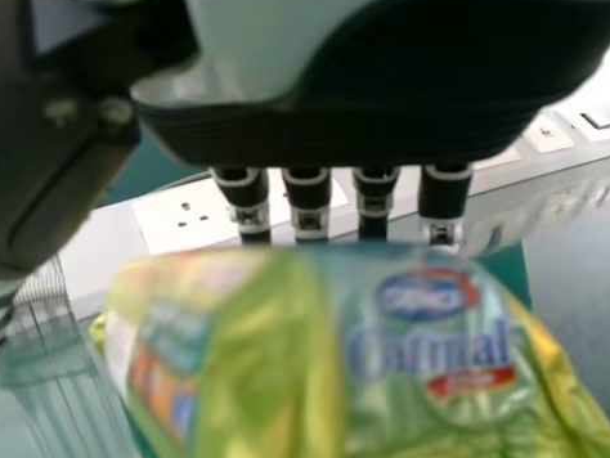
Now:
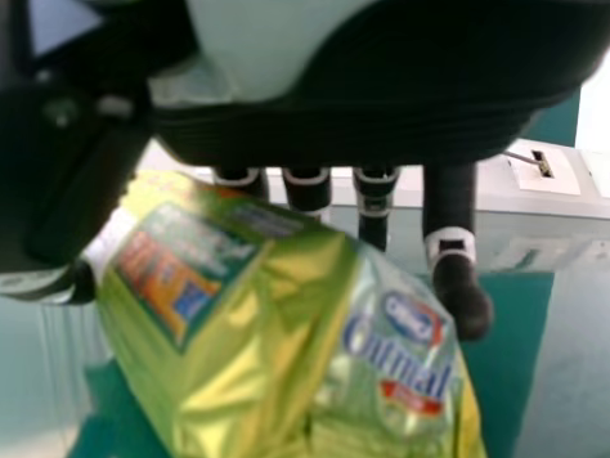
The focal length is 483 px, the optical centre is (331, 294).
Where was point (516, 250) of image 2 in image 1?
[481, 232]
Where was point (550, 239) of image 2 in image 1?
[508, 211]
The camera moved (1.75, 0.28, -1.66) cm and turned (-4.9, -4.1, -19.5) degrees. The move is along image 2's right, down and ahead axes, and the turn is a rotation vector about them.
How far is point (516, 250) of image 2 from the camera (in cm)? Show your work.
Match in image 1: (481, 232)
Lens distortion: too large to triangulate
Estimated depth ≈ 48.4 cm
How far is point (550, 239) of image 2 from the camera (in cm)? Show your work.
Match in image 1: (508, 211)
Lens distortion: too large to triangulate
Estimated depth ≈ 53.3 cm
